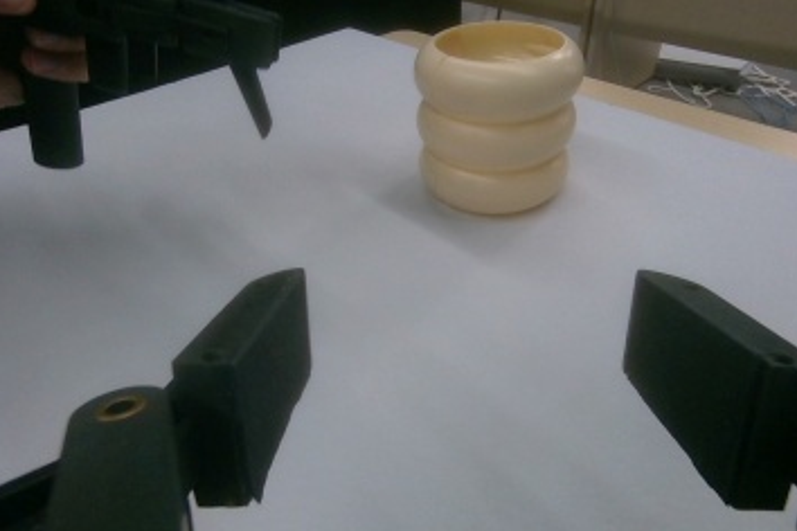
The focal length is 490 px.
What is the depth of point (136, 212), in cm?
35.2
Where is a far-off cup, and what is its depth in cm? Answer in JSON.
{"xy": [498, 70], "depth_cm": 26.6}
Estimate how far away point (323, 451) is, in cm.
21.0
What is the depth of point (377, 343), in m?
0.253
